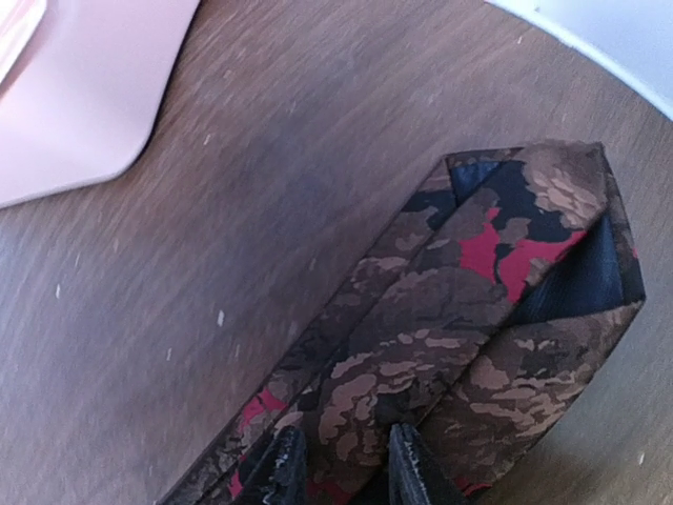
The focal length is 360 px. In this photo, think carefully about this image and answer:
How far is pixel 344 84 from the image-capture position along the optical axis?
0.430ft

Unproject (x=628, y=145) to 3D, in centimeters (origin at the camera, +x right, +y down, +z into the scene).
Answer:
(10.4, -3.8, 9.7)

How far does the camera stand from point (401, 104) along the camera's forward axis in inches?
4.84

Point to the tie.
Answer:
(452, 305)

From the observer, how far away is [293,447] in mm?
78

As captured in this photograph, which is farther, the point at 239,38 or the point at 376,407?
the point at 239,38

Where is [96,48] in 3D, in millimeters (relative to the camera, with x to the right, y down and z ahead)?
(-97, -79, 103)

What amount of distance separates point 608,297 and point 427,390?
51 mm

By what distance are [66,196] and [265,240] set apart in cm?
14.4

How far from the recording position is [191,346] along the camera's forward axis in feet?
0.397

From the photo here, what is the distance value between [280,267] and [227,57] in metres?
0.113

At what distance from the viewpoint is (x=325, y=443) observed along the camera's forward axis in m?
0.081

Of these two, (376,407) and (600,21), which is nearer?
(376,407)

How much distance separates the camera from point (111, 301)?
0.137 m

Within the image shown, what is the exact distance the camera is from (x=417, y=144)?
0.385ft

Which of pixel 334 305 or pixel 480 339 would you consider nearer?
pixel 480 339

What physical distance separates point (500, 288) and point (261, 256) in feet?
0.258

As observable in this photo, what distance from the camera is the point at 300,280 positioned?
0.116m
